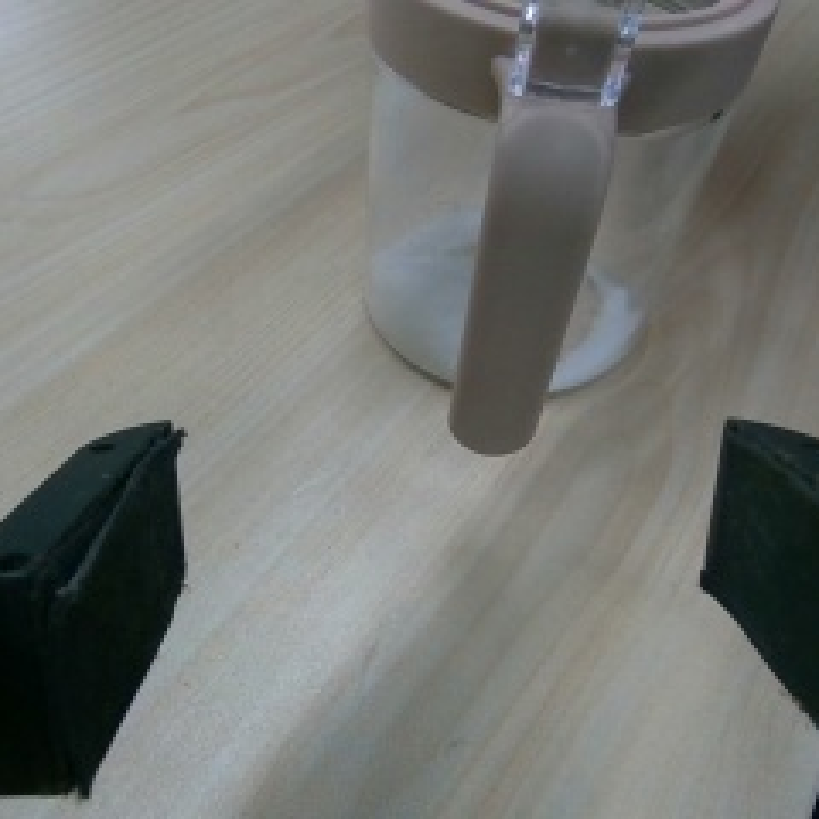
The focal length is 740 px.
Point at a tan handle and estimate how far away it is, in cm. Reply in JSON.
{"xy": [557, 134], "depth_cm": 11.1}
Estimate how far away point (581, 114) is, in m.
0.112
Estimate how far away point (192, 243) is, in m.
0.227
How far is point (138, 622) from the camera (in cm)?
8.3
